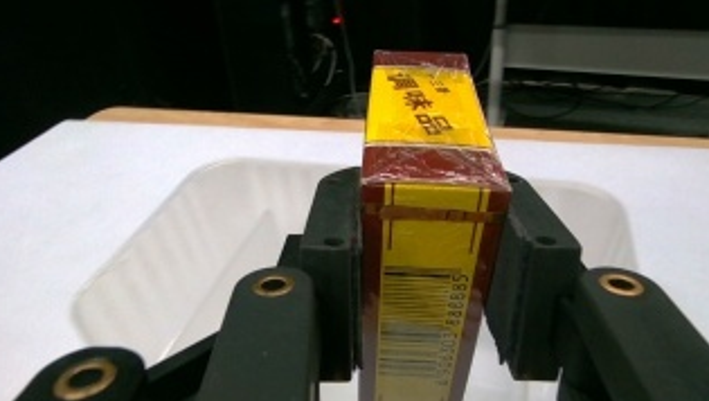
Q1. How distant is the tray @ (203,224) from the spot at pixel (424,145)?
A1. 23.2 cm.

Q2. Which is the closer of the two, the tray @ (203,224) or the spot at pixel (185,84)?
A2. The tray @ (203,224).

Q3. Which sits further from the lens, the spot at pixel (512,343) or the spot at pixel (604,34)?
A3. The spot at pixel (604,34).

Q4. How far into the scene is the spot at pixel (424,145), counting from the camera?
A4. 9.2 cm.

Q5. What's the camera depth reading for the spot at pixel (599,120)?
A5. 184.4 cm.

